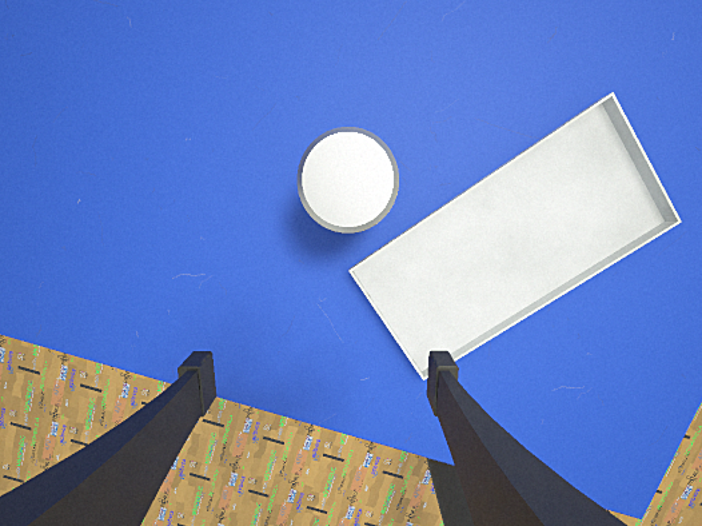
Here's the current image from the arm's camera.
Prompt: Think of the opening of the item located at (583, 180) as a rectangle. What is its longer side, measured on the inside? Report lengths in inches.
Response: 10.2 inches.

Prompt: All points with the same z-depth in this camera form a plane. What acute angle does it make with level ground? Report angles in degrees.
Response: 6°.

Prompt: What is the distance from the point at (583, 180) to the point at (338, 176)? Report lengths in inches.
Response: 9.6 inches.

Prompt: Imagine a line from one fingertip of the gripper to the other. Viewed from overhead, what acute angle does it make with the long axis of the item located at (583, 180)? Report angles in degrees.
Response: 34°.

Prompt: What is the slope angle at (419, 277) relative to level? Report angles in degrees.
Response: 0°.

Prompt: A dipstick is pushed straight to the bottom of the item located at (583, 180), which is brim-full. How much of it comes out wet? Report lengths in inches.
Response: 0.7 inches.

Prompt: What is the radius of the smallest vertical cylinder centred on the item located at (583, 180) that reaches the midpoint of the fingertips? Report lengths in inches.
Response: 6.0 inches.

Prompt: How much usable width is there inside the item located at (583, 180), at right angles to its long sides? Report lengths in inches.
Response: 4.8 inches.

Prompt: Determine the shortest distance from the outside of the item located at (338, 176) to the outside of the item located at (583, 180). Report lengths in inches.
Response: 0.9 inches.

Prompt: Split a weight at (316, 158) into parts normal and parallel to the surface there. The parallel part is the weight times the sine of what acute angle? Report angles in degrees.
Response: 1°.

